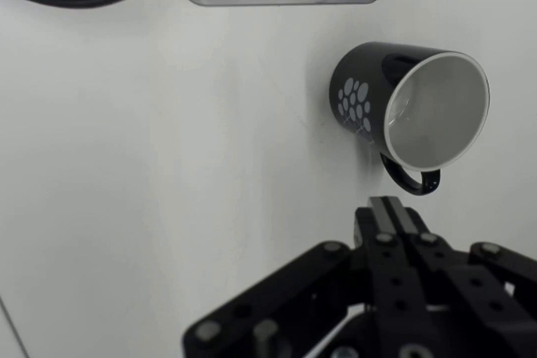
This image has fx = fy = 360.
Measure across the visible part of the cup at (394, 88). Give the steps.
Physical size ≈ 12.0 cm
Endpoints: (349, 51), (468, 148)
Apparent size = √((468 - 349)² + (148 - 51)²) = 154 px
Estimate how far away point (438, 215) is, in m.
0.42
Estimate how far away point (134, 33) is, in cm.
25.2
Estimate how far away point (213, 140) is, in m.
0.30
